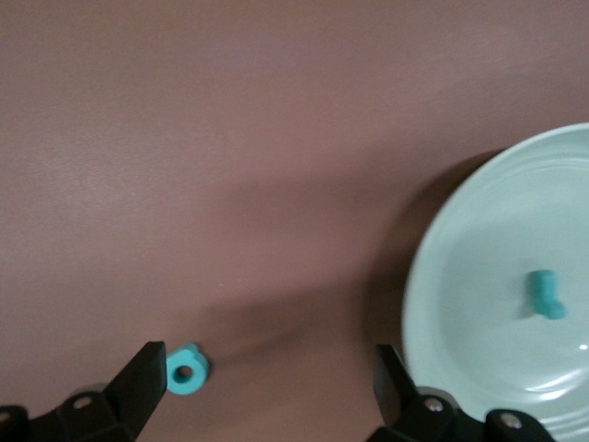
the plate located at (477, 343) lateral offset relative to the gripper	Right by 12 centimeters.
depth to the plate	21 centimeters.
